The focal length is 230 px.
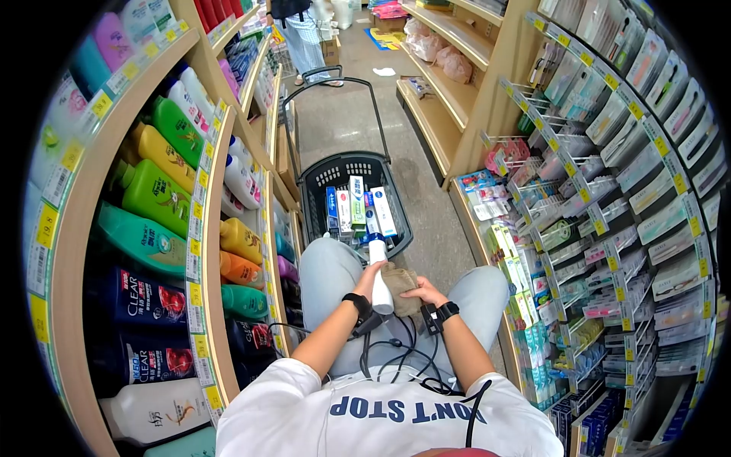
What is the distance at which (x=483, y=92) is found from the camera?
0.668 meters

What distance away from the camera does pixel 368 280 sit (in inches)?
20.81

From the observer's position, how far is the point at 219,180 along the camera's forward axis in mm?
393

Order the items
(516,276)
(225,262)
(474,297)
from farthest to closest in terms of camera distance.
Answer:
(516,276)
(474,297)
(225,262)

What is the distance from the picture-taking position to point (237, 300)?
1.430 ft

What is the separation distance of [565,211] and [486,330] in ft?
1.890

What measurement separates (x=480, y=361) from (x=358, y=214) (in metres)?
0.644

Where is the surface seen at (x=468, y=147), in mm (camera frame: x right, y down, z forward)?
(404, -433, 965)

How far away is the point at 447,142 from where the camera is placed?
1.251 m

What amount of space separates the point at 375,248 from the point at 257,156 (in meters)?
0.552

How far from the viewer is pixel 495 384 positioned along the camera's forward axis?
319 millimetres

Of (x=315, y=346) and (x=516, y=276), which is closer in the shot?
(x=315, y=346)

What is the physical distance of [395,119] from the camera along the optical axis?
1.507 meters

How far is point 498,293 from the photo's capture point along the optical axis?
20.91 inches

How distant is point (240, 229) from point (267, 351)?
0.312 meters

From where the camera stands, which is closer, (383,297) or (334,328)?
(334,328)

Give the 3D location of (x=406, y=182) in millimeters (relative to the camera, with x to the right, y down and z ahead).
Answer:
(149, -340, 1324)

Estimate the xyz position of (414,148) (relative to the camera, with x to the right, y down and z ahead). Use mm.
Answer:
(216, -585, 1393)

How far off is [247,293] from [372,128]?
1.384 m

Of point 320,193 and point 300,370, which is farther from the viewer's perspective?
point 320,193

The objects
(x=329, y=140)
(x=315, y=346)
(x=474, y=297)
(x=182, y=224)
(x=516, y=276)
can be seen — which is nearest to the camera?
(x=182, y=224)

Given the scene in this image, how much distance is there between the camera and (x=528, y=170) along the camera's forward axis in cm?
82.7

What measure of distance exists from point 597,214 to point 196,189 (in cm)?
89.1
